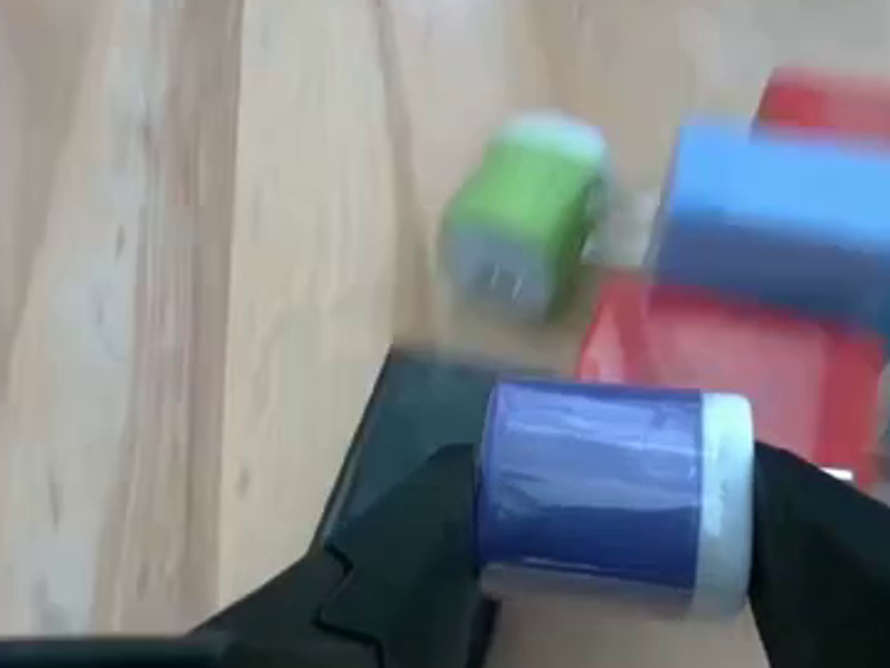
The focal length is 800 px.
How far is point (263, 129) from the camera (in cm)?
22.5
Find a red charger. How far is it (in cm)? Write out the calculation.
Pixel: (673, 337)
Opposite edges: (594, 321), (876, 415)
Apparent size = sqrt((876 - 594)**2 + (415 - 321)**2) = 297 px
True size ~ 5.5 cm
Depth = focal length * true size / apparent size = 800 * 5.5 / 297 = 14.8 cm
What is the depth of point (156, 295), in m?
0.189
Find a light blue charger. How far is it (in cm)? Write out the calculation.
Pixel: (814, 223)
Opposite edges: (794, 311), (836, 142)
Apparent size = sqrt((836 - 794)**2 + (311 - 142)**2) = 174 px
True size ~ 3.5 cm
Depth = focal length * true size / apparent size = 800 * 3.5 / 174 = 16.1 cm
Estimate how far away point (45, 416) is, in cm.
16.9
